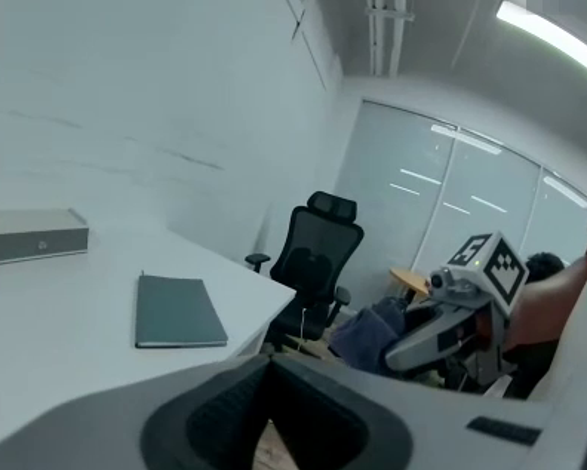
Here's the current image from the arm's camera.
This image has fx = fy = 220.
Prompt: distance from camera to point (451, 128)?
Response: The depth is 203 cm.

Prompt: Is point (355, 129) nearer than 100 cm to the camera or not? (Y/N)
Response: N

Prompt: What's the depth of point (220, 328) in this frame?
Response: 36 cm or so.

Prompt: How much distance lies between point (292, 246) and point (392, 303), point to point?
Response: It comes to 125 cm.

